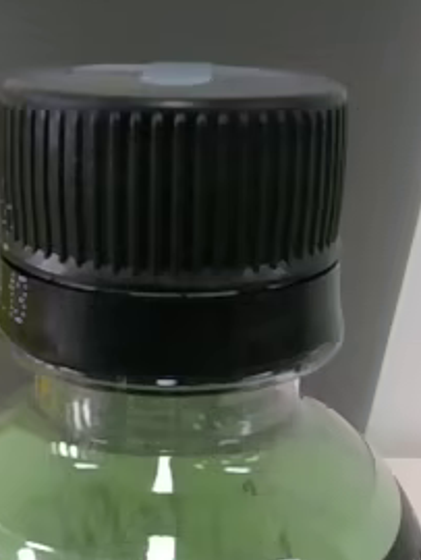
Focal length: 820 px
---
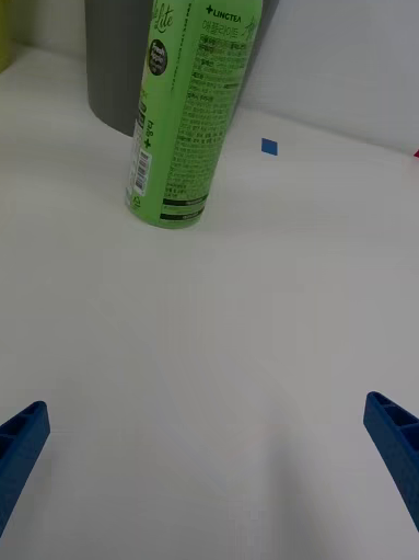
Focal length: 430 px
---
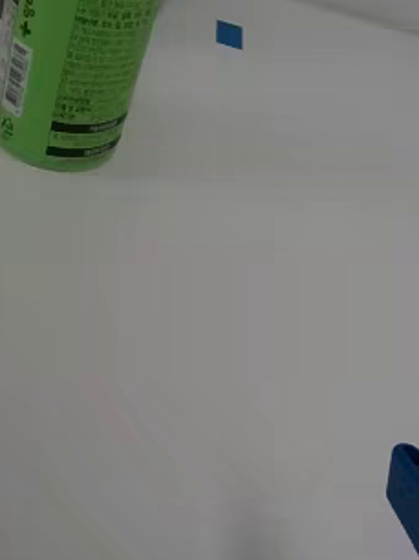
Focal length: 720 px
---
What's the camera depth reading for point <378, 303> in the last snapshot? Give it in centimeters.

33 centimetres

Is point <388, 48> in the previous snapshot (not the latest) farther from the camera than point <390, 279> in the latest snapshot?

yes

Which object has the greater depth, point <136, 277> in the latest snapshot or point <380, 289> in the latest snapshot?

point <380, 289> in the latest snapshot

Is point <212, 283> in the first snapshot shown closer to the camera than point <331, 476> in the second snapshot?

yes

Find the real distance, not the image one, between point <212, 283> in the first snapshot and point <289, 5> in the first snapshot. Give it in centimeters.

8 centimetres

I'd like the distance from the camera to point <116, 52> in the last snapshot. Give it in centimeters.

29 centimetres

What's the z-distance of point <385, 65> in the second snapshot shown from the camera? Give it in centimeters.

53 centimetres

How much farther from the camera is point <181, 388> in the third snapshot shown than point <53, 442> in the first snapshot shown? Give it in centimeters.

13 centimetres

